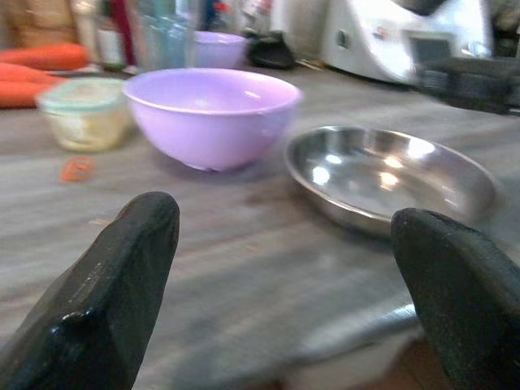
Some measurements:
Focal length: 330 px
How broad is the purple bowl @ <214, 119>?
11.7 centimetres
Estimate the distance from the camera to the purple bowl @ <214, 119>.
21.3 centimetres
